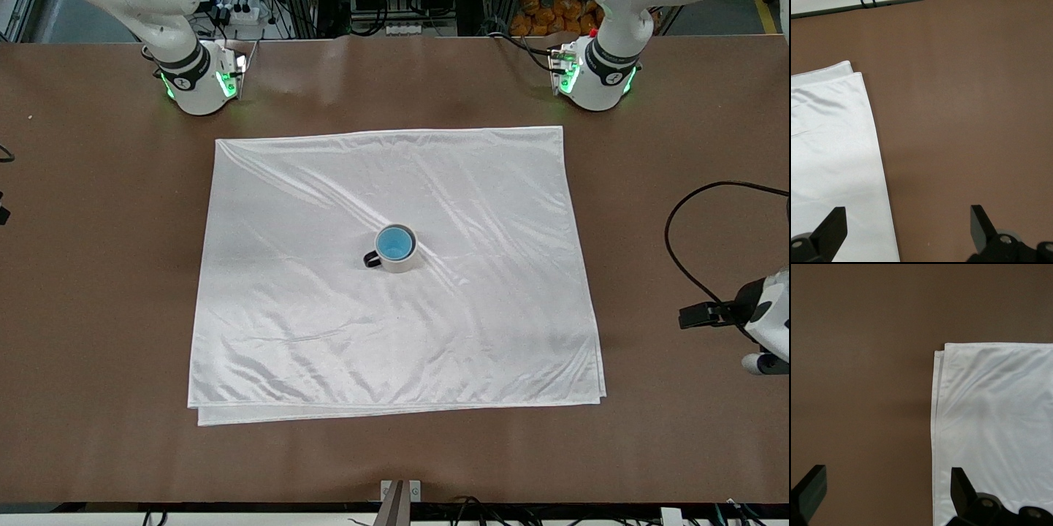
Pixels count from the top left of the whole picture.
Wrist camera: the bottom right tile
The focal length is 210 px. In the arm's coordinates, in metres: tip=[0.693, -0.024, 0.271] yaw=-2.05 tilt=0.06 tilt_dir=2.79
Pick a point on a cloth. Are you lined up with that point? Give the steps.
Cloth: at (1009, 426)
Spot straight below the gripper: (896, 408)
Error right in the picture ~ 0.236 m
Error up in the picture ~ -0.045 m
Picture right, in the arm's axes = (cos(yaw), sin(yaw)) = (cos(-2.05), sin(-2.05)) = (-0.461, -0.887)
Picture up, in the arm's axes = (-sin(yaw), cos(yaw)) = (0.887, -0.461)
Move = error right * picture right + error up * picture up = 0.236 * (-0.461, -0.887) + (-0.045) * (0.887, -0.461) = (-0.149, -0.189) m
Goal = tip + move = (0.693, -0.024) + (-0.149, -0.189) = (0.544, -0.213) m
Length of the move = sqrt((-0.149)**2 + (-0.189)**2) = 0.241 m
Lined up (within 0.02 m)? 0.241 >= 0.02, so no
